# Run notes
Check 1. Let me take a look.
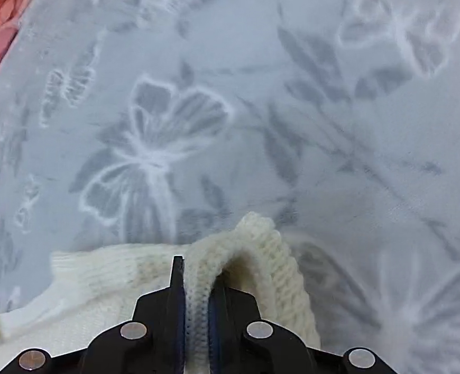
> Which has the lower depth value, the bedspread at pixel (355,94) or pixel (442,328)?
Pixel (442,328).
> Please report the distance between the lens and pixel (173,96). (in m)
Roughly 0.21 meters.
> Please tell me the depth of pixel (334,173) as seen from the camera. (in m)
Roughly 0.14 meters.
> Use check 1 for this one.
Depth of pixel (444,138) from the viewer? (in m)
Roughly 0.11 meters.
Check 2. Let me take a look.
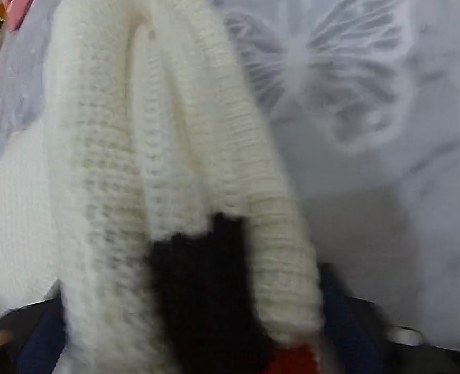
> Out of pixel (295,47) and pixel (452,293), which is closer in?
Pixel (452,293).
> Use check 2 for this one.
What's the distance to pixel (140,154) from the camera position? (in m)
Roughly 0.09 meters.
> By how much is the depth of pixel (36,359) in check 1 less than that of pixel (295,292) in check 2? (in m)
0.03 meters.
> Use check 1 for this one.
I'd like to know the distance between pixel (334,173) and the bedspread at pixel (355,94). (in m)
Roughly 0.04 meters.
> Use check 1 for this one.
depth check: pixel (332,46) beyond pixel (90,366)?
Yep.
